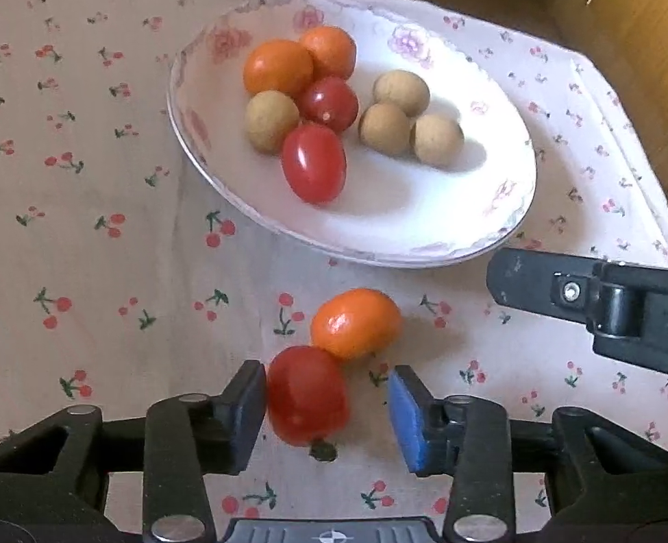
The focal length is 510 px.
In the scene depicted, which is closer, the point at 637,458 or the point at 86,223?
the point at 637,458

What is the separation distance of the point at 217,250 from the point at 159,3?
7.54 inches

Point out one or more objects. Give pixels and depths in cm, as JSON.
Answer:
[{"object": "red tomato", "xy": [307, 395], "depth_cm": 16.2}, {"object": "waxy orange fruit", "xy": [355, 323], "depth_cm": 18.2}]

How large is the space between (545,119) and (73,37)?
317 millimetres

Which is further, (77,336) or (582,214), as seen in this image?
(582,214)

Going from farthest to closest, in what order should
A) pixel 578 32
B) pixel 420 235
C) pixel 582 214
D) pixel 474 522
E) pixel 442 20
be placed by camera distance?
pixel 578 32, pixel 442 20, pixel 582 214, pixel 420 235, pixel 474 522

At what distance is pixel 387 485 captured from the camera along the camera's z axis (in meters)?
0.18

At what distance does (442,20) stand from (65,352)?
33.8cm

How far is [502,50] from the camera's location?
36.4 centimetres

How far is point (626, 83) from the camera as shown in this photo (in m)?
0.85

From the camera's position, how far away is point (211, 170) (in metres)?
0.20

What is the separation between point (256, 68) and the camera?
0.763ft

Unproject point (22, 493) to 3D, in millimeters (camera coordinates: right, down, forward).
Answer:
(-46, 33, 61)

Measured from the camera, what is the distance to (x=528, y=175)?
9.51 inches

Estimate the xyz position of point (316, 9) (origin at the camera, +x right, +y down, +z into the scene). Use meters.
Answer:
(-0.011, -0.155, 0.277)

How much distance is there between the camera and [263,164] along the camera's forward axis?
232 mm

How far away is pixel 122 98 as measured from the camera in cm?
23.8

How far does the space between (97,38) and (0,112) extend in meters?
0.08
